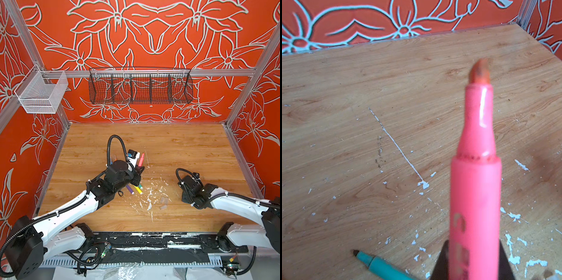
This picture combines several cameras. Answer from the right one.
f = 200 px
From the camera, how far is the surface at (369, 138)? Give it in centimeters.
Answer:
It's 36.1 centimeters away.
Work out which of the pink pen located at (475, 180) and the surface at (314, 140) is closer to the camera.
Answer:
It looks like the pink pen located at (475, 180) is nearer.
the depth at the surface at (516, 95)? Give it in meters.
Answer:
It's roughly 0.436 meters from the lens.
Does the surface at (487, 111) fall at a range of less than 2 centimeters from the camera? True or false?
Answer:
false
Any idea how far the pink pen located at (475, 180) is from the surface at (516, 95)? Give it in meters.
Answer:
It comes to 0.451 meters.
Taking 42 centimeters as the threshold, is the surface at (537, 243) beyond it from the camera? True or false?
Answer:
false
